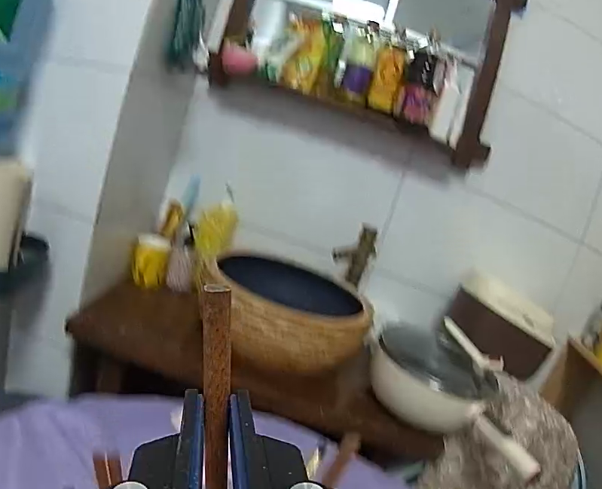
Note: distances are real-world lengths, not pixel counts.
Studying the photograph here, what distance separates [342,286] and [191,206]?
17.40 inches

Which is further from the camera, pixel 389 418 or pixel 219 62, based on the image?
pixel 219 62

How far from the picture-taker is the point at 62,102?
30.71 inches

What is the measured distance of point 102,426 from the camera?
545 mm

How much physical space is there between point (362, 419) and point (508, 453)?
0.291 meters

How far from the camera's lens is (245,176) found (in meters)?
1.208

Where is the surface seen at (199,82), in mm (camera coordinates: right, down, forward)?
(-255, -434, 1159)

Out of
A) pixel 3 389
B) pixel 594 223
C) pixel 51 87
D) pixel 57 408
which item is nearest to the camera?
pixel 57 408

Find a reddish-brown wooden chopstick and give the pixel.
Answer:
(215, 400)

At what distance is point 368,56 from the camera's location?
106.3 centimetres

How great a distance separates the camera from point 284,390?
841mm

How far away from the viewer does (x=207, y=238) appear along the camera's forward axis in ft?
3.776

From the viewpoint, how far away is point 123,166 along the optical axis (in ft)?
2.925

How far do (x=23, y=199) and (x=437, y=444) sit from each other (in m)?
0.887

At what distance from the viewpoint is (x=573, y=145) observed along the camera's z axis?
1.156 m

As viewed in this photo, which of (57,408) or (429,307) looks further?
(429,307)

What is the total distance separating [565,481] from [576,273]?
62.2 cm

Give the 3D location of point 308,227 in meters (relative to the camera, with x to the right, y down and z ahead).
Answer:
(0.020, -0.046, 1.229)
